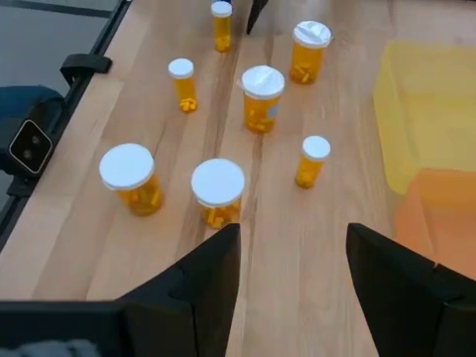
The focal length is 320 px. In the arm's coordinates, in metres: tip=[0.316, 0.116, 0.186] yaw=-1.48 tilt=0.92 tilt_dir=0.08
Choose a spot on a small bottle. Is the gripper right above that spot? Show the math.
Small bottle: pixel (127, 163)
Spot straight below the gripper: (269, 323)
Error right in the picture ≈ -0.126 m
Error up in the picture ≈ 0.118 m
Picture right, in the arm's axes = (cos(yaw), sin(yaw)) = (cos(-1.48), sin(-1.48)) = (0.091, -0.996)
Picture up, in the arm's axes = (-sin(yaw), cos(yaw)) = (0.996, 0.091)
Move = error right × picture right + error up × picture up = -0.126 × (0.091, -0.996) + 0.118 × (0.996, 0.091) = (0.106, 0.136) m
Target = tip + move = (0.316, 0.116) + (0.106, 0.136) = (0.422, 0.252) m
Length of the move = √(0.106² + 0.136²) = 0.172 m
Lined up (within 0.02 m)? 0.172 ≥ 0.02, so no
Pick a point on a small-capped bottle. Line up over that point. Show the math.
Small-capped bottle: pixel (179, 67)
Spot straight below the gripper: (269, 323)
Error right in the picture ≈ -0.098 m
Error up in the picture ≈ 0.246 m
Picture right, in the arm's axes = (cos(yaw), sin(yaw)) = (cos(-1.48), sin(-1.48)) = (0.091, -0.996)
Picture up, in the arm's axes = (-sin(yaw), cos(yaw)) = (0.996, 0.091)
Move = error right × picture right + error up × picture up = -0.098 × (0.091, -0.996) + 0.246 × (0.996, 0.091) = (0.236, 0.120) m
Target = tip + move = (0.316, 0.116) + (0.236, 0.120) = (0.552, 0.236) m
Length of the move = √(0.236² + 0.120²) = 0.265 m
Lined up before the move (within 0.02 m)? 0.265 ≥ 0.02, so no
